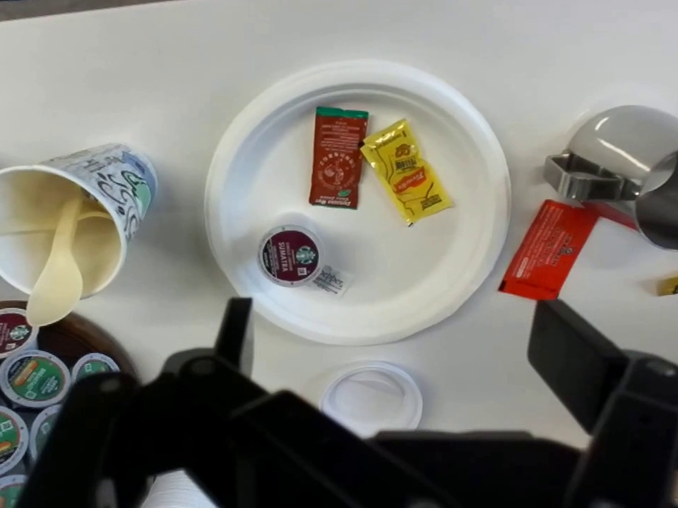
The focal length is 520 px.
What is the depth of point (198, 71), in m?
0.362
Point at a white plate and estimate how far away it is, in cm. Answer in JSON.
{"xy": [419, 267], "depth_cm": 41.6}
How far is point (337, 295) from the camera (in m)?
0.431
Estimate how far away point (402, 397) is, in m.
0.476
